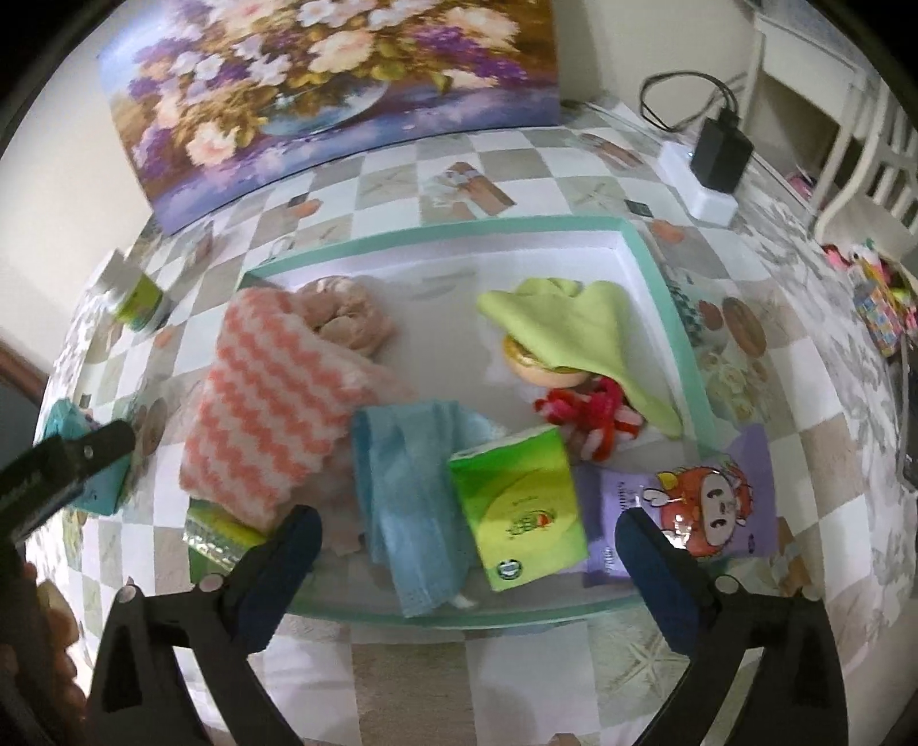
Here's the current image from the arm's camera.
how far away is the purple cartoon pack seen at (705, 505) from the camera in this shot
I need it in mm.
I'd estimate 122 millimetres.
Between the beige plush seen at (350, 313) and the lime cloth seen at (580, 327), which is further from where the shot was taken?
The beige plush, I'd say.
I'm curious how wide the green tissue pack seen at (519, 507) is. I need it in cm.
roughly 4.6 centimetres
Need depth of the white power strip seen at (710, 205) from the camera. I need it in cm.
Estimated at 22.9 centimetres.
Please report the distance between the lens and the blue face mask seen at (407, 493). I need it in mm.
I'd estimate 138 millimetres.
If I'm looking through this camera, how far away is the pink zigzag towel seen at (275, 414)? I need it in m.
That's 0.150 metres.
